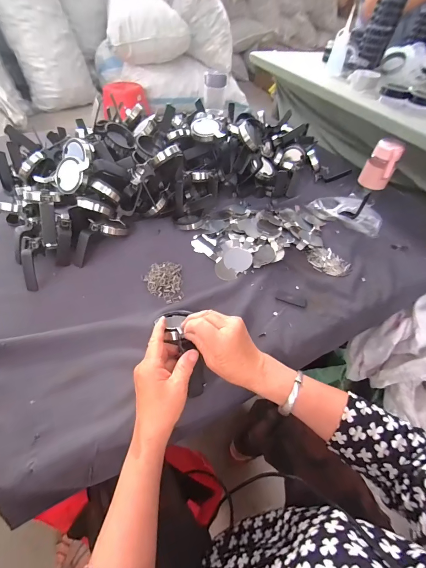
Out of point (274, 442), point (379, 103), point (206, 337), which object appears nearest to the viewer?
point (206, 337)

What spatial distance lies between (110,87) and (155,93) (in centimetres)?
35.1

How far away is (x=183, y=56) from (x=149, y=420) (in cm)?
262.4

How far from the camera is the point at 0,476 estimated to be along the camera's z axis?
313mm

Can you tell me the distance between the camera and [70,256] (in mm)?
510

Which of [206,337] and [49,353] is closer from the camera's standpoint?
[206,337]

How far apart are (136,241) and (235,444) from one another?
1.814 ft

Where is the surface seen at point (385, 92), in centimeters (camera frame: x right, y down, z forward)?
(42.6, -47.4, 67.0)

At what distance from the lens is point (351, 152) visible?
3.062ft

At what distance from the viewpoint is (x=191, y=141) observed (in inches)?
25.48

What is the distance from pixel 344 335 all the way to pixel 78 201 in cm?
54.6

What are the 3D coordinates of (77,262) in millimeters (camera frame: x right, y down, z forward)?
(-259, -41, 519)

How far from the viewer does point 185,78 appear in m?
2.207

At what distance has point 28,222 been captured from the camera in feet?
1.636

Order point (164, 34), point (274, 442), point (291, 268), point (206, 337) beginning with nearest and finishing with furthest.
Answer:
point (206, 337)
point (274, 442)
point (291, 268)
point (164, 34)

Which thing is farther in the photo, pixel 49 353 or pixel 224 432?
pixel 224 432

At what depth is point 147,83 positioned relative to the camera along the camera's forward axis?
6.924ft

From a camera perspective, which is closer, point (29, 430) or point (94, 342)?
point (29, 430)

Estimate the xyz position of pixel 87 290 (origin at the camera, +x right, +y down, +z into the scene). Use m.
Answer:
(-0.228, 0.011, 0.492)

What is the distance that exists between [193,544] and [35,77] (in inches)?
111.67

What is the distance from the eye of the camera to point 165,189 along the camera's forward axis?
0.602 metres

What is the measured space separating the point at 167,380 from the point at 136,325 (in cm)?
13.0

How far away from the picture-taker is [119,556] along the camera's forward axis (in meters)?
0.251
